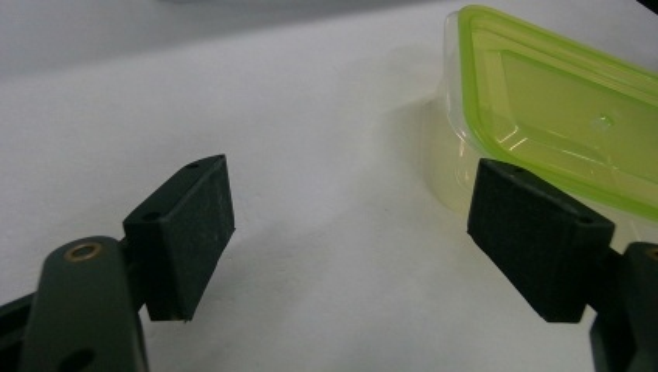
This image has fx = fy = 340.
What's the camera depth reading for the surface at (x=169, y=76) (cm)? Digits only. 16.0
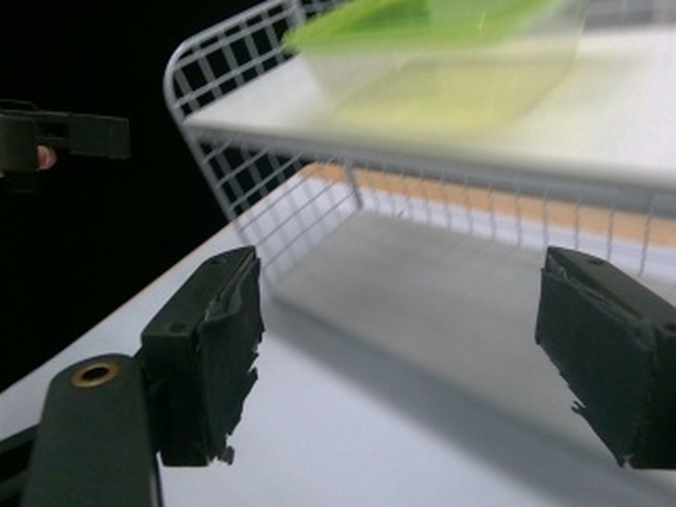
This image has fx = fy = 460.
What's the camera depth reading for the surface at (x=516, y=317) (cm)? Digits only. 35.9
